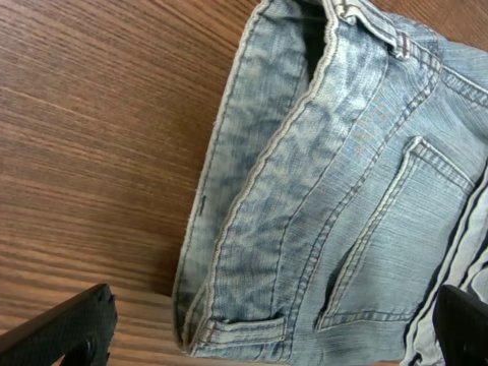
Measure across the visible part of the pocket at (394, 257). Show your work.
Real span ≈ 13.2 cm
Opposite edges: (361, 320), (448, 160)
Span in the image = √((448 - 361)² + (320 - 160)²) = 182 px
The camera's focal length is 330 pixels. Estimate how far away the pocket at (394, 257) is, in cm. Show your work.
Distance from the camera = focal length × real span / span in the image = 330 × 13.2 / 182 = 23.9 cm
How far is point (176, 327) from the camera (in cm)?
19.3
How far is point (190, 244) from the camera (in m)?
0.181
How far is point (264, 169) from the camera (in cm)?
16.5
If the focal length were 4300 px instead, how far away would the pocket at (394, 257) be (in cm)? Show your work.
Distance from the camera = focal length × real span / span in the image = 4300 × 13.2 / 182 = 311.9 cm
